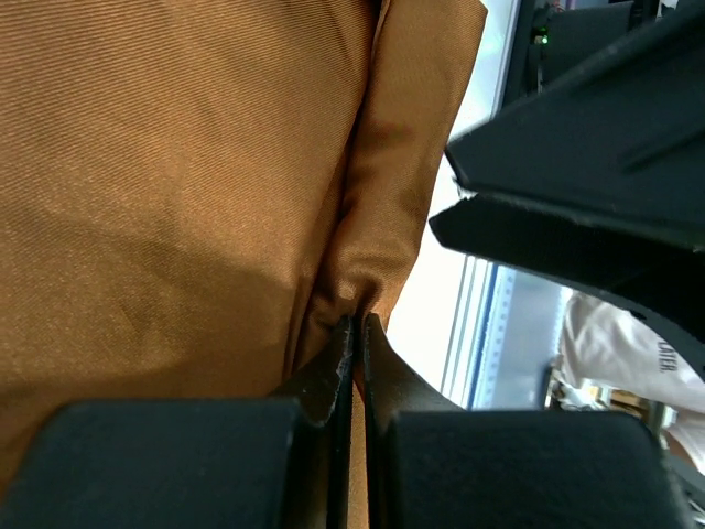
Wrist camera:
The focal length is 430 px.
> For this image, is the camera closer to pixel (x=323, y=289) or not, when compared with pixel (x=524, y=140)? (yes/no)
no
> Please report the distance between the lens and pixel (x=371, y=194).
roughly 14.6 cm
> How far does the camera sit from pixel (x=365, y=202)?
roughly 14.6 cm
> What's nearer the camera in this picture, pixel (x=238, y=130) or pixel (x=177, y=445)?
pixel (x=177, y=445)
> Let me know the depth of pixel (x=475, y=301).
roughly 30.4 cm
